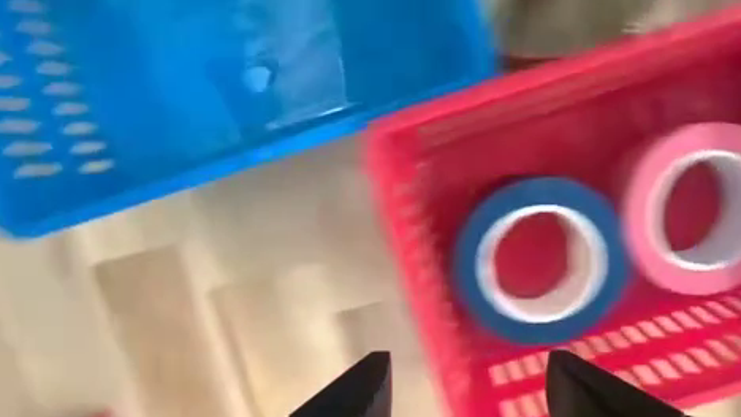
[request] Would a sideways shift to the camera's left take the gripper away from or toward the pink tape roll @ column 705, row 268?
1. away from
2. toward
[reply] 1. away from
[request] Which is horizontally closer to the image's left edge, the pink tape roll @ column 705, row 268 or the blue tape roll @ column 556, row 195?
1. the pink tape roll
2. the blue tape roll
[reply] 2. the blue tape roll
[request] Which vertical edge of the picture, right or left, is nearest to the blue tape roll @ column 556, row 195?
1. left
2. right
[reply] 2. right
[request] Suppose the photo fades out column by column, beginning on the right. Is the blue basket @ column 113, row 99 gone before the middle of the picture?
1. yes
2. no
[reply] 2. no
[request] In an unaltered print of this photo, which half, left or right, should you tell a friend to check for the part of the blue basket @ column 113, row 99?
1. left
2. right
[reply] 1. left
